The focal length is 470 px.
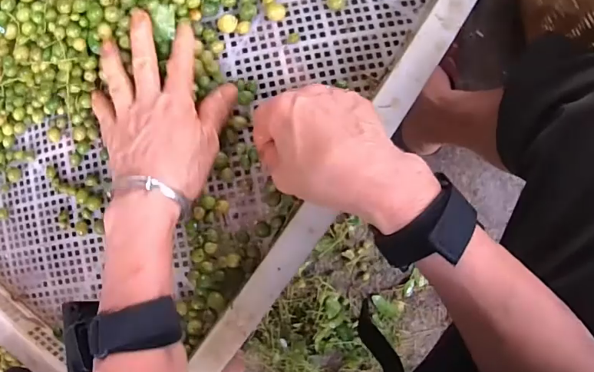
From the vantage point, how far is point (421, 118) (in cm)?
58.7

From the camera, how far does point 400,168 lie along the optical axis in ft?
0.86

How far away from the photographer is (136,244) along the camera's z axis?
28.7 centimetres

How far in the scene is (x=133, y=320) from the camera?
0.27m

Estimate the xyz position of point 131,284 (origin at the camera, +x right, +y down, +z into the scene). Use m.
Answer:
(-0.104, 0.062, 0.282)

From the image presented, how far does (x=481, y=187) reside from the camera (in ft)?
2.21

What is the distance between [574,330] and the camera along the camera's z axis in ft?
0.80

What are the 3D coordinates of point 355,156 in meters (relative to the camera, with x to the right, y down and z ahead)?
(0.033, -0.017, 0.264)

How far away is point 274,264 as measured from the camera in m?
0.35

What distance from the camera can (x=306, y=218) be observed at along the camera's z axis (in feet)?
1.13

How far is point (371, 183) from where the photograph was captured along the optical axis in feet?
0.85
